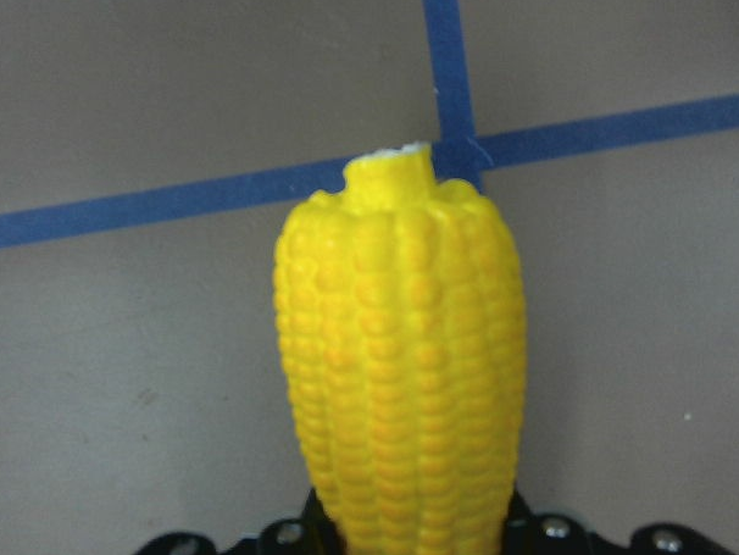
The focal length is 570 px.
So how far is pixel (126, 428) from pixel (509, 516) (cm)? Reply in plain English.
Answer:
12.6 centimeters
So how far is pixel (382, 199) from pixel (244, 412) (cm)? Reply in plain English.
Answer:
10.4 centimeters
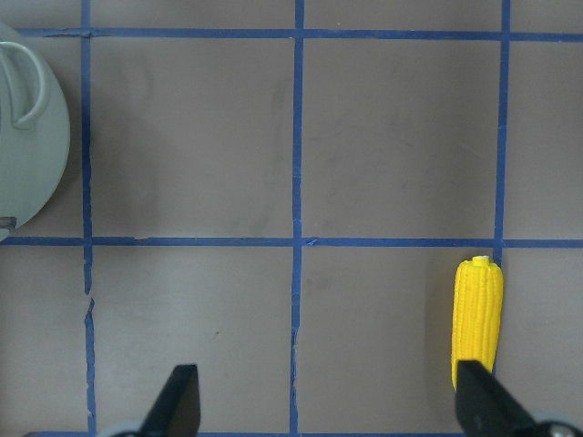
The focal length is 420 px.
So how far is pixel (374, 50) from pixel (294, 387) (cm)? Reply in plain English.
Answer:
40.7 centimeters
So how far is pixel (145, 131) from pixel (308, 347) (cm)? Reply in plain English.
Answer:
31.7 centimeters
